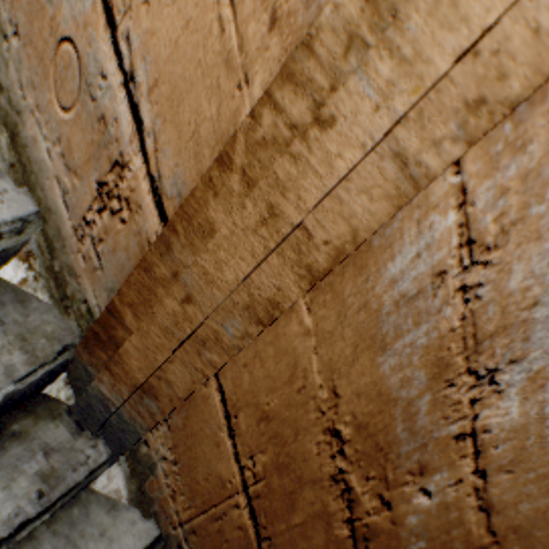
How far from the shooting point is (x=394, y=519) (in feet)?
3.97

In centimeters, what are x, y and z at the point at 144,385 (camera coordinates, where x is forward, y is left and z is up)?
(140, 29, -25)

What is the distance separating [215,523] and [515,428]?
820 mm

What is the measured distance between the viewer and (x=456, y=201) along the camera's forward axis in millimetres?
943

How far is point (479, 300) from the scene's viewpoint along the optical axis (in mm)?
973

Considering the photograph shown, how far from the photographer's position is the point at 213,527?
153 centimetres

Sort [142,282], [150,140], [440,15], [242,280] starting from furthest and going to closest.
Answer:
[142,282]
[150,140]
[242,280]
[440,15]

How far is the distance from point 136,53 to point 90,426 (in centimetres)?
87

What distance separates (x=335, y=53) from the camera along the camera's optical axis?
36.4 inches

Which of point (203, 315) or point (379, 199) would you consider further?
point (203, 315)

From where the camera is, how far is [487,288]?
0.96 meters

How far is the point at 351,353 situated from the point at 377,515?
357 mm

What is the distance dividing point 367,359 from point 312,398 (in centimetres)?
16

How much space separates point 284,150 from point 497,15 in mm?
340

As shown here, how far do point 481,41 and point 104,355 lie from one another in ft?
3.24

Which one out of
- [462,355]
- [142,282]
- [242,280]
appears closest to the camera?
[462,355]

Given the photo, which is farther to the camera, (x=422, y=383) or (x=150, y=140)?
(x=150, y=140)

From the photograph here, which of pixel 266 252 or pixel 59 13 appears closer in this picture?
pixel 266 252

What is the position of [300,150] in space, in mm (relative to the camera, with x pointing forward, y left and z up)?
(973, -36, 169)

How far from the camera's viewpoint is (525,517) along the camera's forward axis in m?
1.06

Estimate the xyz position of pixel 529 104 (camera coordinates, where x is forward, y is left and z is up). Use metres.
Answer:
(0.86, -0.31, 0.20)

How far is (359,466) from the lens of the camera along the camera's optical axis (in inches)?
47.6

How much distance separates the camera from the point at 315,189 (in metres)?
0.98
